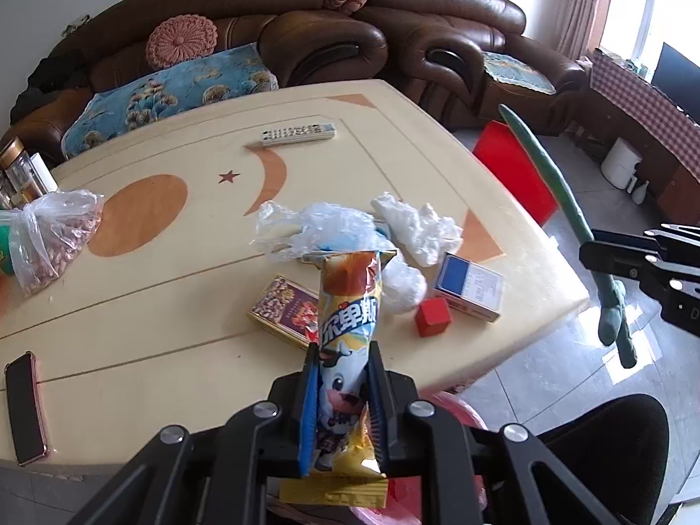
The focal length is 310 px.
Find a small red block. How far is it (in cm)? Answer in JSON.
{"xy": [434, 317], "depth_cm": 30.1}
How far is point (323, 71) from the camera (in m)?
1.006
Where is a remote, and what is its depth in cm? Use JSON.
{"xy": [317, 130], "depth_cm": 52.5}
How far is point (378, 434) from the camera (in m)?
0.075
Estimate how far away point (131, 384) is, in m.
0.270
